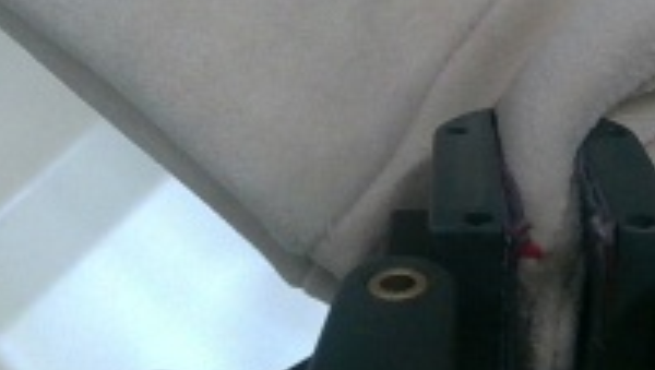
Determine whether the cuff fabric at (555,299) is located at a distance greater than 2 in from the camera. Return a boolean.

true

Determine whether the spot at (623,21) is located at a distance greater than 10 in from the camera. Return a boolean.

false

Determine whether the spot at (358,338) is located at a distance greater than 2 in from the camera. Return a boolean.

true

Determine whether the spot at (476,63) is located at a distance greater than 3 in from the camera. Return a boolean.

true

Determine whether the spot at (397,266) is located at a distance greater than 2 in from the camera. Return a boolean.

true

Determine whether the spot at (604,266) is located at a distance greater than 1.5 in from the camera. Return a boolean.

true

